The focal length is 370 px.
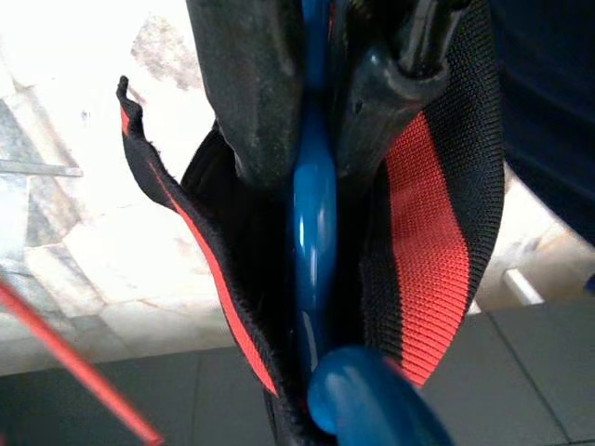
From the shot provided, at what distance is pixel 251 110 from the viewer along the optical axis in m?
0.06

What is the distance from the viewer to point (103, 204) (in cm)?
93.5

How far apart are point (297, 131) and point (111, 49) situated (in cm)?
82.2

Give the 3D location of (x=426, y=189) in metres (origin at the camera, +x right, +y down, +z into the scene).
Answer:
(0.032, -0.010, 0.094)

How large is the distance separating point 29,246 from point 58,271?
0.343 feet

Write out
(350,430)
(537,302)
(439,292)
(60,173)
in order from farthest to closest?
(537,302), (60,173), (439,292), (350,430)

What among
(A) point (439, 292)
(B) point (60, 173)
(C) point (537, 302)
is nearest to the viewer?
(A) point (439, 292)

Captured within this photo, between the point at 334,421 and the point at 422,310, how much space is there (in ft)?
0.10

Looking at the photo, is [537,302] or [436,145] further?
[537,302]

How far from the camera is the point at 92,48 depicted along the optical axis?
71.8cm

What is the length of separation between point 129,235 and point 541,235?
4.054 feet

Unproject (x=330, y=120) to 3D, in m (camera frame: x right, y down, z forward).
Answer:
(0.006, -0.020, 0.069)

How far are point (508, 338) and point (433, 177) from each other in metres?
1.00

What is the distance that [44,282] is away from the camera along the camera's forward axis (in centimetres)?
107.9

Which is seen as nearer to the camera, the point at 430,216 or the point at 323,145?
the point at 323,145

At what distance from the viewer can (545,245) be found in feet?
3.93

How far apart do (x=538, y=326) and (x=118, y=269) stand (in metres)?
1.15

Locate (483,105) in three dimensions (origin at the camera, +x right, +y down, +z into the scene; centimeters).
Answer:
(4.8, -3.2, 9.5)

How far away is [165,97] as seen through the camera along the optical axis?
78.2cm

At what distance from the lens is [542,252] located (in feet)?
3.99

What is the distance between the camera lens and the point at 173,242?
1.03 m

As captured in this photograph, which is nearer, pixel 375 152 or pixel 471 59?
pixel 375 152

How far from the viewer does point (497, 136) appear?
9.6 centimetres
